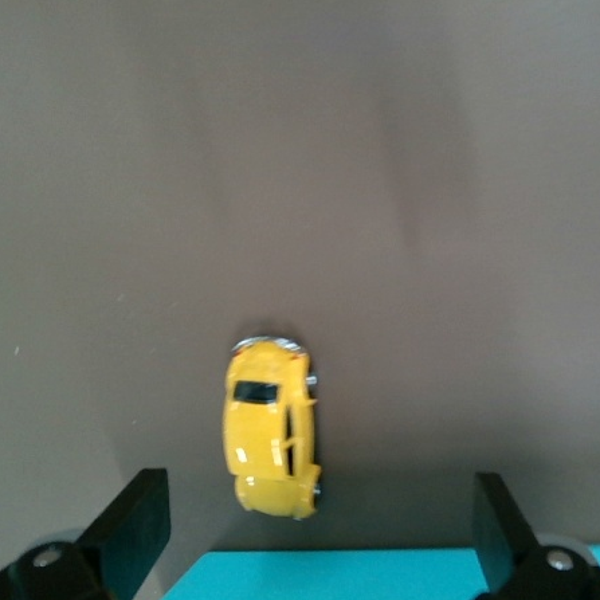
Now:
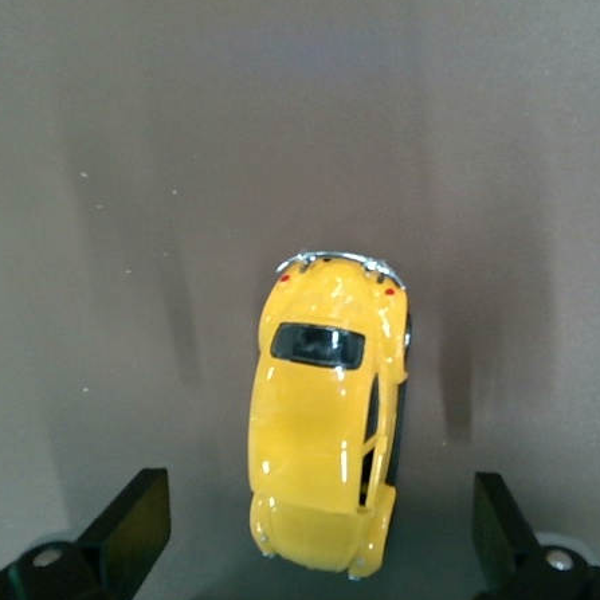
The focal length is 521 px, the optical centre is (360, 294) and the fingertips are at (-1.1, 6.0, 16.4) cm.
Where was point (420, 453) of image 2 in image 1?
[333, 442]
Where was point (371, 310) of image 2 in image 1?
[285, 368]
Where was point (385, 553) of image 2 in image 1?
[316, 503]
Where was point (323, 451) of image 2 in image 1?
[264, 449]
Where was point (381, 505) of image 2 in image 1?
[306, 475]
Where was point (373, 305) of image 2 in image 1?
[287, 365]
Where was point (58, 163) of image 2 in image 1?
[104, 292]
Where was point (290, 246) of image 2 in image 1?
[245, 329]
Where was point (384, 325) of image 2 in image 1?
[291, 377]
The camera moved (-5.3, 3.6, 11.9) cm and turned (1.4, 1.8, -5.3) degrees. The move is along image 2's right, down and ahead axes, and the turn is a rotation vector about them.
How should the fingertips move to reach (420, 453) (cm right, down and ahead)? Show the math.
Match in image 1: (333, 442)
Lens distortion: small
Corrected for the turn = (333, 442) rotated by (-1.4, -1.8, 5.3) degrees = (302, 452)
Parallax in x = 302 - 420 = -118 px
Pixels from centre = 302 - 360 = -58 px
Depth = (focal length * move right - pixels from centre * move ahead) / parallax = (521 * (-5.3) - (-58) * 11.9) / (-118) = (-2761.3 - (-690.2)) / (-118) = -2071.1 / (-118) = 17.6 cm
Right of the camera = (x - centre x) * depth / focal length = (420 - 360) * 17.6 / 521 = 2.0 cm
Down from the camera = (y - centre y) * depth / focal length = (453 - 294) * 17.6 / 521 = 5.4 cm
From the fingertips = (right, down, depth) - fingertips = (2.0, 5.4, 17.6) - (-1.1, 6.0, 16.4) = (3.1, -0.6, 1.2) cm
Would the fingertips close on that exact spot? maybe
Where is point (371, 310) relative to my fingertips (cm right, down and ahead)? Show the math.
Match in image 1: (285, 368)
Lens distortion: small
Corrected for the turn = (285, 368) rotated by (-1.4, -1.8, 5.3) degrees = (261, 373)
Parallax in x = 261 - 371 = -110 px
Pixels from centre = 261 - 360 = -99 px
Depth = (focal length * move right - pixels from centre * move ahead) / parallax = (521 * (-5.3) - (-99) * 11.9) / (-110) = (-2761.3 - (-1178.1)) / (-110) = -1583.2 / (-110) = 14.4 cm
Right of the camera = (x - centre x) * depth / focal length = (371 - 360) * 14.4 / 521 = 0.3 cm
Down from the camera = (y - centre y) * depth / focal length = (310 - 294) * 14.4 / 521 = 0.4 cm
From the fingertips = (right, down, depth) - fingertips = (0.3, 0.4, 14.4) - (-1.1, 6.0, 16.4) = (1.4, -5.6, -2.0) cm
Would the fingertips close on that exact spot? no
